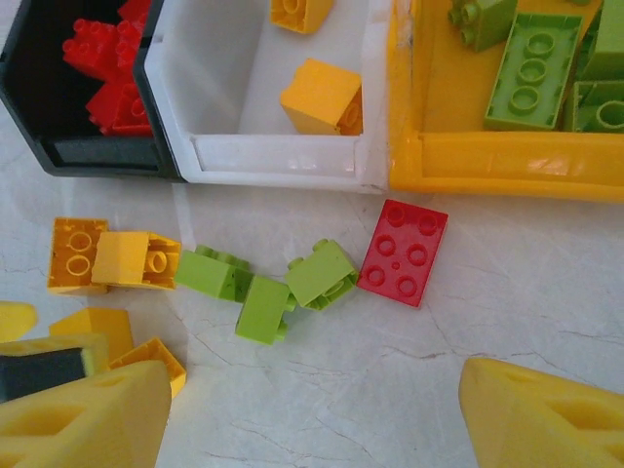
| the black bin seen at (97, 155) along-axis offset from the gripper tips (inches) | 7.0 |
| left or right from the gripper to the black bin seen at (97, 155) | left |
